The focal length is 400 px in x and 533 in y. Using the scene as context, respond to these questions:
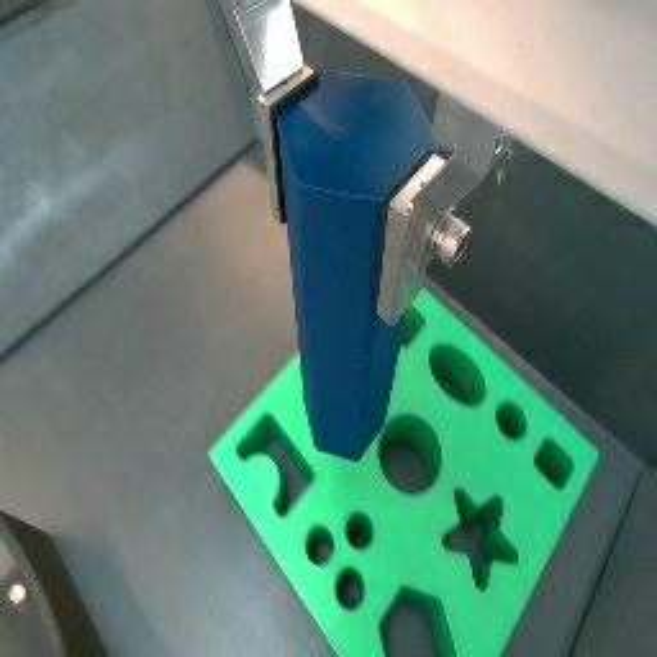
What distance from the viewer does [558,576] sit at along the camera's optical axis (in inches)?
13.05

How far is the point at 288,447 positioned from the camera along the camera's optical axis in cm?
35.3

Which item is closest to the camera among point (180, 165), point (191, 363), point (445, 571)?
point (445, 571)

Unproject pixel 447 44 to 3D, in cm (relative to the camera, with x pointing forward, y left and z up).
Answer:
(7.4, -2.4, 4.0)

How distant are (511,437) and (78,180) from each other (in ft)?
1.652

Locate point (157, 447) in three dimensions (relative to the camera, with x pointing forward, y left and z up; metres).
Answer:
(0.385, 0.158, -0.087)

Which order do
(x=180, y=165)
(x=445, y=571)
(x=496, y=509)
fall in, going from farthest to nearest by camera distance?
(x=180, y=165) > (x=496, y=509) > (x=445, y=571)

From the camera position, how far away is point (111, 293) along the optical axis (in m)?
0.463

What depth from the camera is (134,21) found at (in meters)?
0.475

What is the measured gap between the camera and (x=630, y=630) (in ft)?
0.958

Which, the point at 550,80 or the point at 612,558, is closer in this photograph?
the point at 550,80

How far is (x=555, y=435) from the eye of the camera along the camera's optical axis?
1.079 ft

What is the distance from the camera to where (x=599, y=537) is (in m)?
0.343

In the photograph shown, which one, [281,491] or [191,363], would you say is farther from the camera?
[191,363]

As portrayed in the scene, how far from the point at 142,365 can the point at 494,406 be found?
0.347 meters

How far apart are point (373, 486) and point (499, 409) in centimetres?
12.5

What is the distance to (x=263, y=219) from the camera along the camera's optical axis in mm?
505

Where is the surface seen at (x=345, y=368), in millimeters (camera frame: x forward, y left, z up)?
(163, -10, -12)

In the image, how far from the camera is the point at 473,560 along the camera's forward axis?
0.333 m

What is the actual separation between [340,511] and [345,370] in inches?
6.73

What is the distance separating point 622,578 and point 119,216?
0.569 m

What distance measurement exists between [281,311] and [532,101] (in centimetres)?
38.9

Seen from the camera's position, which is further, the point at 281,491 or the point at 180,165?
the point at 180,165
